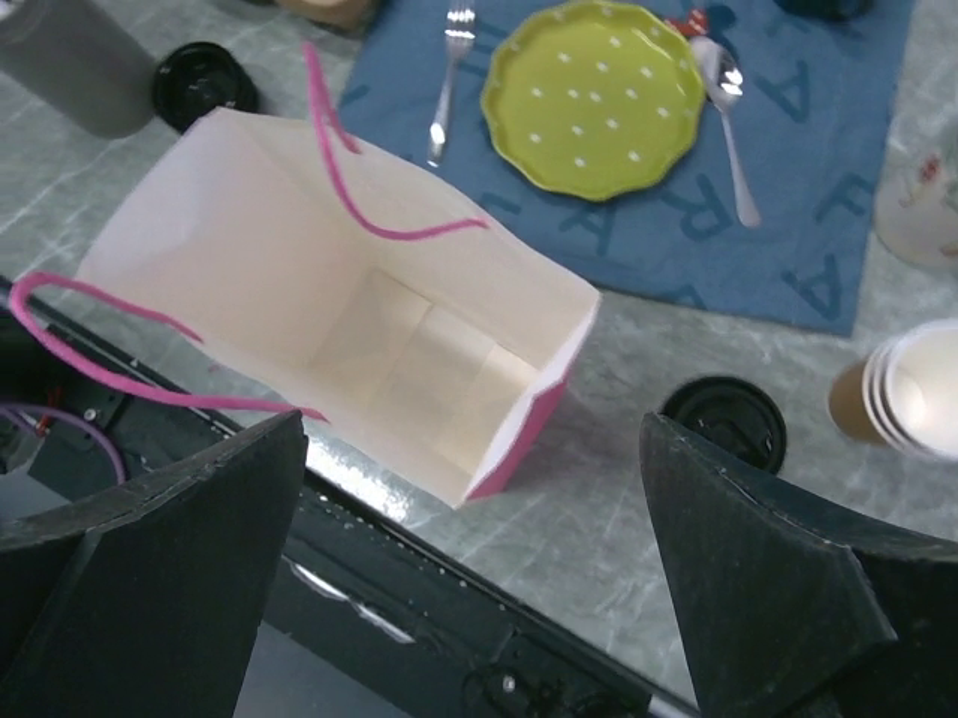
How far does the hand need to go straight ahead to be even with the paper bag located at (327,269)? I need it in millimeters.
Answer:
272 mm.
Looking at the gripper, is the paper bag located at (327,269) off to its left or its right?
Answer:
Hmm, left.
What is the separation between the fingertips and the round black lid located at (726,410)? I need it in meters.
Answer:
The round black lid located at (726,410) is 0.298 m away.
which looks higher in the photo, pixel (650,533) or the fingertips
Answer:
In the photo, the fingertips appear higher than pixel (650,533).
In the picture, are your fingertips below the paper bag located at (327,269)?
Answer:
Yes.
